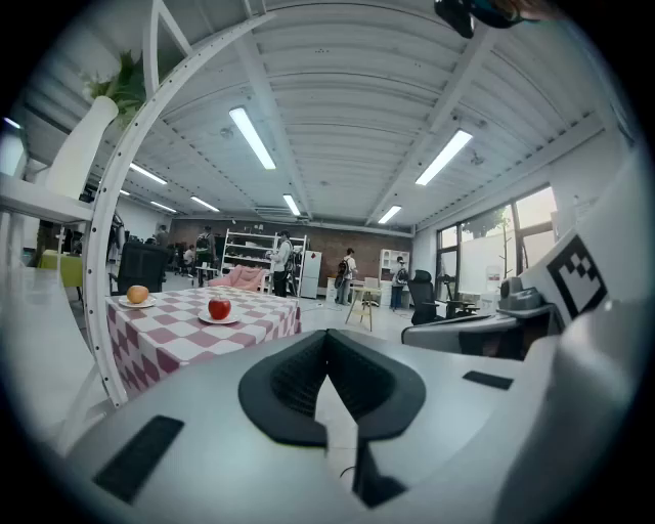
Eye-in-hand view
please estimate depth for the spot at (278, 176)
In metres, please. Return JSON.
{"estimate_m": 3.114}
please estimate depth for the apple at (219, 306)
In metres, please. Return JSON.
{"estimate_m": 0.448}
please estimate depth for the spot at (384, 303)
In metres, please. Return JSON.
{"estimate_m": 4.755}
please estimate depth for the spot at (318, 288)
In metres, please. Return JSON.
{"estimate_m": 5.308}
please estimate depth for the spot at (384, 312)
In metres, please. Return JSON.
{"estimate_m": 3.971}
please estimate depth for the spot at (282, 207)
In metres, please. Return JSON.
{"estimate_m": 4.856}
